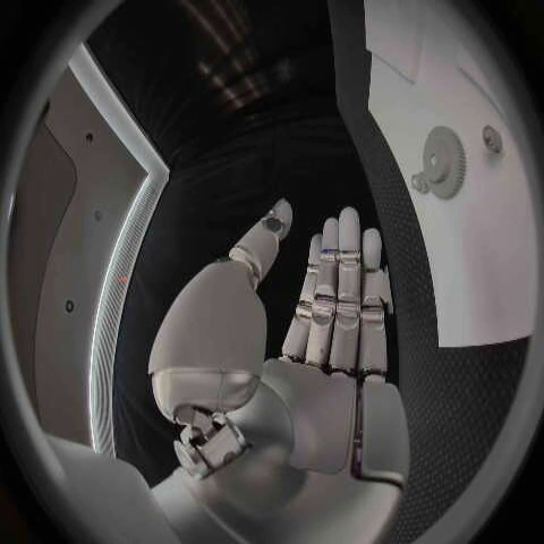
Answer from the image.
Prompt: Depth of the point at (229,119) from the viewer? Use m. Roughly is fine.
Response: Somewhere near 1.02 meters.

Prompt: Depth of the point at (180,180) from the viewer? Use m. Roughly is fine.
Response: Somewhere near 1.14 meters.

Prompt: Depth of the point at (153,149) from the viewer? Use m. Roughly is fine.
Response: Somewhere near 1.11 meters.

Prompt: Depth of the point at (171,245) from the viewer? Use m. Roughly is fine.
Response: Somewhere near 0.92 meters.

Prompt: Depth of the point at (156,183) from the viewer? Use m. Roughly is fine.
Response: Somewhere near 1.23 meters.

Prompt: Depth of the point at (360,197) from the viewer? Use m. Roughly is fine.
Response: Somewhere near 0.58 meters.

